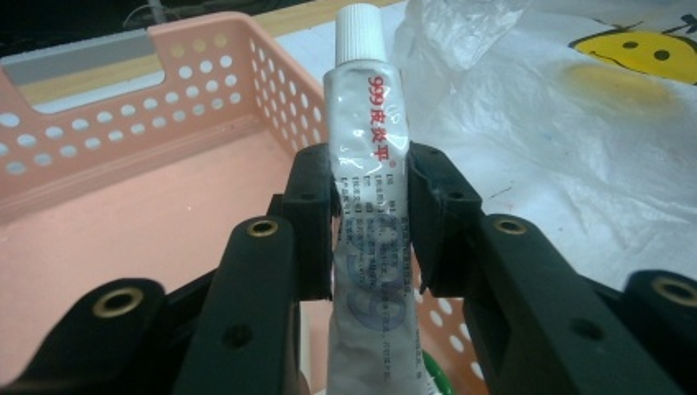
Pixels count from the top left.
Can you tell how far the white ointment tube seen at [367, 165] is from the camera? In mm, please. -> 89
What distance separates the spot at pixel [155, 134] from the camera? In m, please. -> 0.266
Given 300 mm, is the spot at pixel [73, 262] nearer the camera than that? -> yep
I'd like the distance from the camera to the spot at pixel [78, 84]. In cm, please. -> 31.4
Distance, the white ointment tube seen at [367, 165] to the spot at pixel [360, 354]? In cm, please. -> 5.0
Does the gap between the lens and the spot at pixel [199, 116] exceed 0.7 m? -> nope
